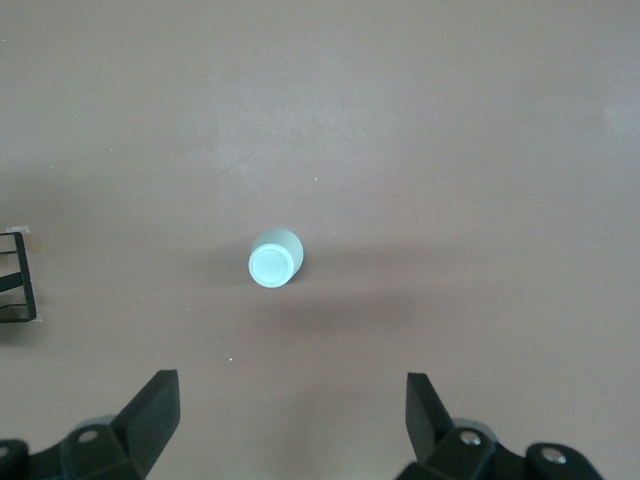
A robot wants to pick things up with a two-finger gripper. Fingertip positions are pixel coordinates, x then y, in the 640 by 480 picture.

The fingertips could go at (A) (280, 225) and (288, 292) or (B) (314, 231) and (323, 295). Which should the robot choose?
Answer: A

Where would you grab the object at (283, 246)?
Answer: [[249, 243], [302, 271]]

